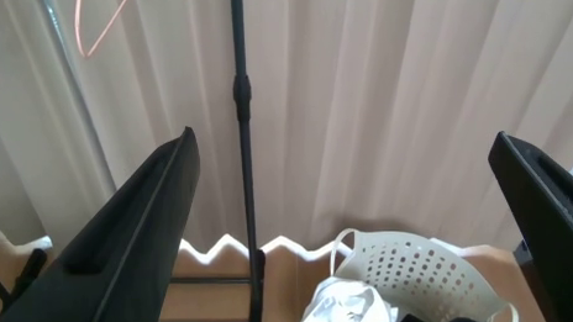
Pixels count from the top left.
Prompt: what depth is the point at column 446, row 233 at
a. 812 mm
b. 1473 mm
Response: b

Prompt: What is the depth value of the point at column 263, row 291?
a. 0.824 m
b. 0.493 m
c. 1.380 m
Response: c

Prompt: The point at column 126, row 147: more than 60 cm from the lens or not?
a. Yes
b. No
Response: a

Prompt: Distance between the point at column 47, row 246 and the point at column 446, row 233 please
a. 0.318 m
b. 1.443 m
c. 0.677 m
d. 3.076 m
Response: b

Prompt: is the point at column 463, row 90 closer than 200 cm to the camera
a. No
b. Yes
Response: b

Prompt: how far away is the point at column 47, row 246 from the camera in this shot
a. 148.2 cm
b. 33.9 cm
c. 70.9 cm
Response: a

